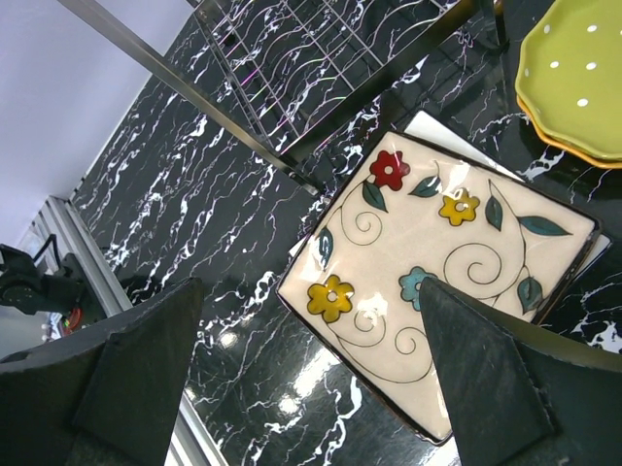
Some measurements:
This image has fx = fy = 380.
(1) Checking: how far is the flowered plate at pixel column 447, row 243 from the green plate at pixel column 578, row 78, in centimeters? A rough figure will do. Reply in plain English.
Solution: The green plate at pixel column 578, row 78 lies at a distance from the flowered plate at pixel column 447, row 243 of about 19 cm.
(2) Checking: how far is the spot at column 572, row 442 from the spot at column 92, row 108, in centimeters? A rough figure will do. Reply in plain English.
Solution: The spot at column 92, row 108 lies at a distance from the spot at column 572, row 442 of about 96 cm.
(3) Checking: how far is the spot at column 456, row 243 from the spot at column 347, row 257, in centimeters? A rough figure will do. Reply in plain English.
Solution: The spot at column 347, row 257 lies at a distance from the spot at column 456, row 243 of about 10 cm.
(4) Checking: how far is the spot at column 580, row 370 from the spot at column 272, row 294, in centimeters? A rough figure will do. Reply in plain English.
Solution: The spot at column 272, row 294 lies at a distance from the spot at column 580, row 370 of about 43 cm.
